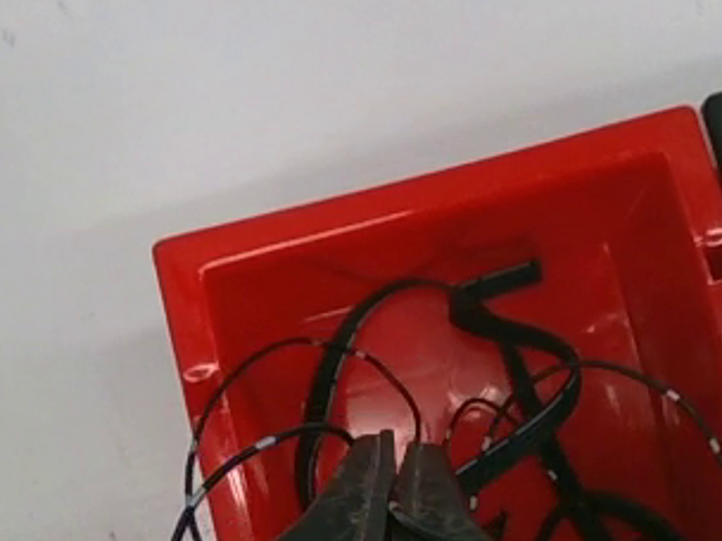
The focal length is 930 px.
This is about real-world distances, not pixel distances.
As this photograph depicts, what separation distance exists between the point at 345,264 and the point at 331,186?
6.7cm

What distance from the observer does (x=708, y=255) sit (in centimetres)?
18.6

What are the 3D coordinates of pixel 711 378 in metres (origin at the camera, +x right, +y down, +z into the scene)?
(0.075, 0.023, 0.192)

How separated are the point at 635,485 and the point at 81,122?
0.195 metres

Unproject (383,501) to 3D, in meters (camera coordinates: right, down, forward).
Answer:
(0.003, 0.028, 0.111)

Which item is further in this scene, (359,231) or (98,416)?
(98,416)

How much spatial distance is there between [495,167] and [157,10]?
146 mm

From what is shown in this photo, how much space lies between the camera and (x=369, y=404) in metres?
0.257

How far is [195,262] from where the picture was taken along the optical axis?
7.74 inches

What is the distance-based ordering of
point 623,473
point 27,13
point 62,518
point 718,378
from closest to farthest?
point 718,378, point 623,473, point 62,518, point 27,13

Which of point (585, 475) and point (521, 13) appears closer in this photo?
point (585, 475)

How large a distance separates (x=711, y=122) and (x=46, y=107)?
198 millimetres

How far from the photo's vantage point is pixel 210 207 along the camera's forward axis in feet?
0.925

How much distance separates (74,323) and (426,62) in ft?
0.425

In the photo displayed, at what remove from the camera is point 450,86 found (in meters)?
0.280

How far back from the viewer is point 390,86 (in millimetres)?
283

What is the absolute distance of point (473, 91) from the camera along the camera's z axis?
0.279 meters

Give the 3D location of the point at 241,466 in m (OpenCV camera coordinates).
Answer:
(-0.024, 0.040, 0.189)

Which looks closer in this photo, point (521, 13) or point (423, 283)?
point (423, 283)

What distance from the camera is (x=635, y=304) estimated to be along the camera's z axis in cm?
24.7

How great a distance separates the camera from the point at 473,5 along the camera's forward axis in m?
0.285

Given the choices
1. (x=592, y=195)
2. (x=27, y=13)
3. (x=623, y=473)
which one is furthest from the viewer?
(x=27, y=13)

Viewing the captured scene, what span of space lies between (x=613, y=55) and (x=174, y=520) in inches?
7.35
